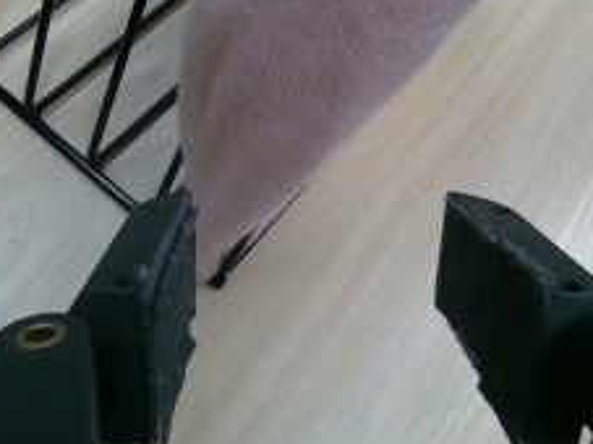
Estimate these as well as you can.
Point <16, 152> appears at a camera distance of twenty-one centimetres.
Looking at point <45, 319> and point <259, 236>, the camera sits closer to point <45, 319>.
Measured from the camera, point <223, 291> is twenty centimetres away.
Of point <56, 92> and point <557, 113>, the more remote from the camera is point <557, 113>.
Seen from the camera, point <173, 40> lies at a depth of twenty-four centimetres.
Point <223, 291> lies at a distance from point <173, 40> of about eleven centimetres.
